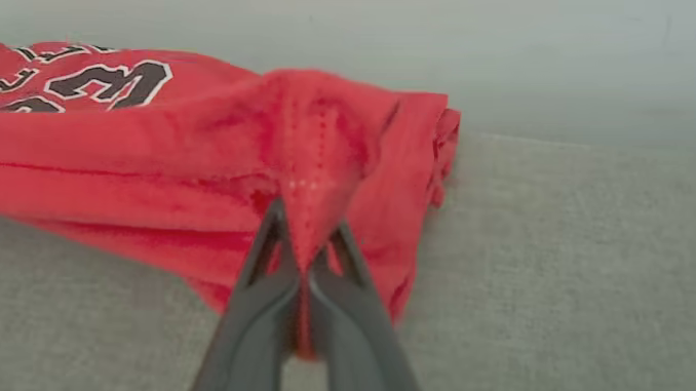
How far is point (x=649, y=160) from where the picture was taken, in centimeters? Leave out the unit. 26.0
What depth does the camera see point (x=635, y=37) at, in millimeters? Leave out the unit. 359
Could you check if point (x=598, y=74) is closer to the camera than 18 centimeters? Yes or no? no
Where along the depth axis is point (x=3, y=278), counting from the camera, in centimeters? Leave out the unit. 20.7
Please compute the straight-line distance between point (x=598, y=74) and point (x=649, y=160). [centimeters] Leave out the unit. 15.1
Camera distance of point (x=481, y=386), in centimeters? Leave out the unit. 18.6
